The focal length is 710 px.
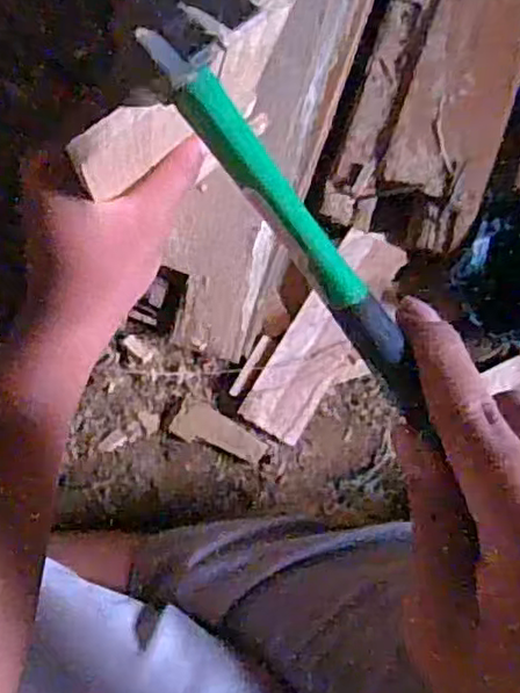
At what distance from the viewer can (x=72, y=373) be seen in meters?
0.38

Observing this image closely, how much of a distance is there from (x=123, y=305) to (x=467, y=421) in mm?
223

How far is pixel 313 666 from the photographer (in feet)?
1.46

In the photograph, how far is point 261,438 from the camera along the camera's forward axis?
0.60m

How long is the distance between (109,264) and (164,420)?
24.5 cm

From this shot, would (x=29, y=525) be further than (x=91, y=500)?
No

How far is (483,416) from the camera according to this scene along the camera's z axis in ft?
0.76

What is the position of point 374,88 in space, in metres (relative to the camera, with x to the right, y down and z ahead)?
(0.102, -0.232, 0.633)

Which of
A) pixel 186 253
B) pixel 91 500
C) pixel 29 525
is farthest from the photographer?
pixel 91 500

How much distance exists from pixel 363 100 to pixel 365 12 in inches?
2.90

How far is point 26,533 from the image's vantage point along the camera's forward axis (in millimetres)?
361

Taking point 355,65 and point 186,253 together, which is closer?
point 186,253

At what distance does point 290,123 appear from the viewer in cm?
50.9

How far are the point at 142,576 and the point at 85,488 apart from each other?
0.366ft

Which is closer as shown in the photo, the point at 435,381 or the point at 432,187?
the point at 435,381

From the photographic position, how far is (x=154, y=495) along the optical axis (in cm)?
59.2

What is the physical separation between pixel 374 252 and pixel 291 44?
0.655 feet

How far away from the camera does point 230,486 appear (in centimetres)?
59.2

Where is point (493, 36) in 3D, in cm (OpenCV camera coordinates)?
(20.7, -27.5, 62.6)

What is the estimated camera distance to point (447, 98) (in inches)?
24.58

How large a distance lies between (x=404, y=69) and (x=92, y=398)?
0.40 m

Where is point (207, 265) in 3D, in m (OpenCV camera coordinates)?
(-0.037, -0.057, 0.494)

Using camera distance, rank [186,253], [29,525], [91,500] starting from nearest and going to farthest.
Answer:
[29,525] → [186,253] → [91,500]
